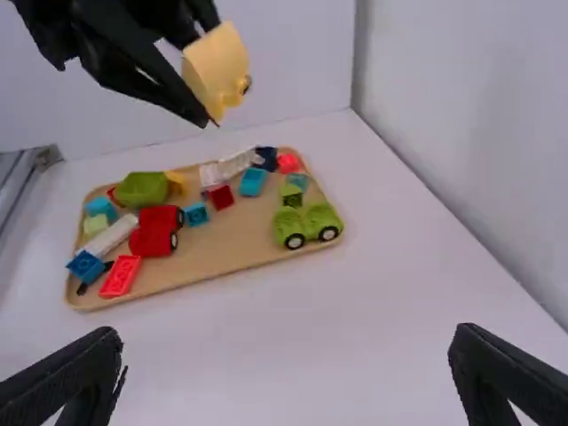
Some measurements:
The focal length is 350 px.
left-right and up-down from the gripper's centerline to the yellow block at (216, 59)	left by 36 millimeters, then up by 68 millimeters
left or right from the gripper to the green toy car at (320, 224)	right
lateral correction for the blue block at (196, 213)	left
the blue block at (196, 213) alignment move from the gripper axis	left by 135 millimeters, then down by 150 millimeters
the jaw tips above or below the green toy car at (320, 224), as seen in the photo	below
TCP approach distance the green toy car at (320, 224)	358 millimeters
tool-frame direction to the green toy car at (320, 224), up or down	down
